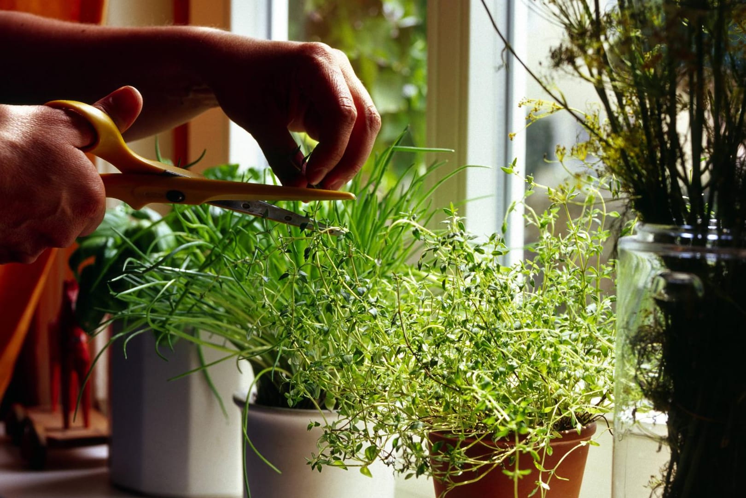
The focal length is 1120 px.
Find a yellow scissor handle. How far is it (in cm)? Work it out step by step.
Position in the image: (115, 143)
Edges: (54, 100), (201, 176)
Apparent size = sqrt((201 - 54)^2 + (176 - 100)^2) = 165 px
Real size ≈ 10.0 cm
Distance = focal length * real size / apparent size = 1120 * 10.0 / 165 = 67.9 cm
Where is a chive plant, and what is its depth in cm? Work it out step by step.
Position in the image: (274, 275)
Edges: (119, 334), (459, 170)
Apparent size = sqrt((459 - 119)^2 + (334 - 170)^2) = 377 px
Real size ≈ 26.9 cm
Distance = focal length * real size / apparent size = 1120 * 26.9 / 377 = 79.9 cm
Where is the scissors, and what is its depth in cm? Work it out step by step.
Position in the image: (183, 180)
Edges: (46, 104), (339, 230)
Apparent size = sqrt((339 - 46)^2 + (230 - 104)^2) = 319 px
Real size ≈ 19.3 cm
Distance = focal length * real size / apparent size = 1120 * 19.3 / 319 = 67.8 cm
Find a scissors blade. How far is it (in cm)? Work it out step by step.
Position in the image: (276, 215)
Edges: (207, 203), (343, 231)
Apparent size = sqrt((343 - 207)^2 + (231 - 203)^2) = 139 px
Real size ≈ 8.8 cm
Distance = focal length * real size / apparent size = 1120 * 8.8 / 139 = 70.9 cm
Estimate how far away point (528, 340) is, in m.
0.659
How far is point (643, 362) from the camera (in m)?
0.595
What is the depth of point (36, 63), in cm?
91.7
